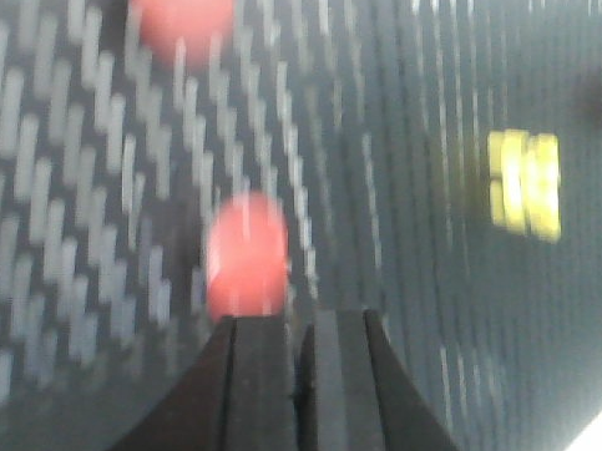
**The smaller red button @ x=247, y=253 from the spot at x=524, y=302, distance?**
Approx. 10.8 in

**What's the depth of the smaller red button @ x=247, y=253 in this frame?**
Approx. 9.6 in

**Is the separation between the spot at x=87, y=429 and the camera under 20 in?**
Yes

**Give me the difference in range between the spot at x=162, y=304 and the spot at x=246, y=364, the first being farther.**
Approx. 6.3 in

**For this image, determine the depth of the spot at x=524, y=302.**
Approx. 17.5 in

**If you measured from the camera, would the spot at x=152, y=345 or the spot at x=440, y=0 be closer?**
The spot at x=152, y=345

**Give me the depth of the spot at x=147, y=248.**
Approx. 9.8 in

